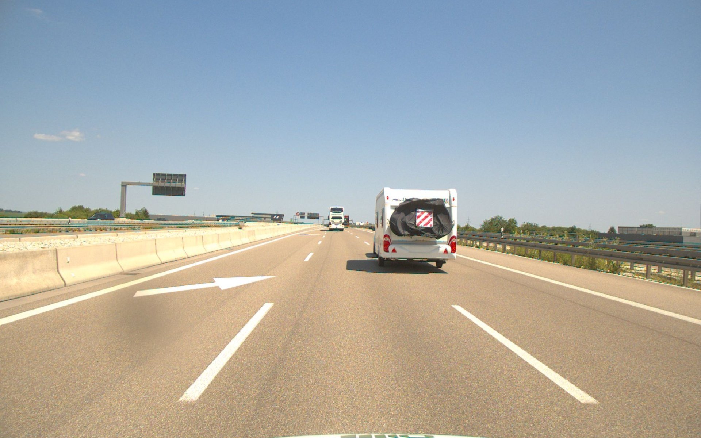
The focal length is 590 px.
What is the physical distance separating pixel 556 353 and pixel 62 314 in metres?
7.46

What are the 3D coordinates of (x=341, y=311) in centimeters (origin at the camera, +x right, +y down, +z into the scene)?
(-25, 157, 1013)

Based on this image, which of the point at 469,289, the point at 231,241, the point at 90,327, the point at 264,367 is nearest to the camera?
the point at 264,367

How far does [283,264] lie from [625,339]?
13992 mm

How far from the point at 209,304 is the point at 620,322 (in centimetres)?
698

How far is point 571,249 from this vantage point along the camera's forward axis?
956 inches

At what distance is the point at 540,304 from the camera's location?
11.3m

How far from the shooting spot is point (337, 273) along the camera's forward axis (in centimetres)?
1736

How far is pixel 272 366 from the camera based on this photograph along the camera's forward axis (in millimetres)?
6200

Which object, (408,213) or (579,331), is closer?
(579,331)

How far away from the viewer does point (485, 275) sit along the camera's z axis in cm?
1733

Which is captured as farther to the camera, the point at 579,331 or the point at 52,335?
the point at 579,331

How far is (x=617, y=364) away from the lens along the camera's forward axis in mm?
6518

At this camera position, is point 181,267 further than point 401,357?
Yes

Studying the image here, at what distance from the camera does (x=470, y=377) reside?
236 inches

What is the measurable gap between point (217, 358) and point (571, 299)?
8.19m

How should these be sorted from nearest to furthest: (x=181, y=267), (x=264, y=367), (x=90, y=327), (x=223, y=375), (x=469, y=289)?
(x=223, y=375) < (x=264, y=367) < (x=90, y=327) < (x=469, y=289) < (x=181, y=267)

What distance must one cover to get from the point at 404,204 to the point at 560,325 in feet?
26.1

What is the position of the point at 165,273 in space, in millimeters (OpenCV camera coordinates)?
(-5364, 1566, 16578)

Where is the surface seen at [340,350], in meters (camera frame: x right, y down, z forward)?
(-0.19, 1.54, 7.08)

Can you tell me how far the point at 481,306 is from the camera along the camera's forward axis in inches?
431

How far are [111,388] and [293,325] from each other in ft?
12.0

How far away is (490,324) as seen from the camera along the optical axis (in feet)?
29.3
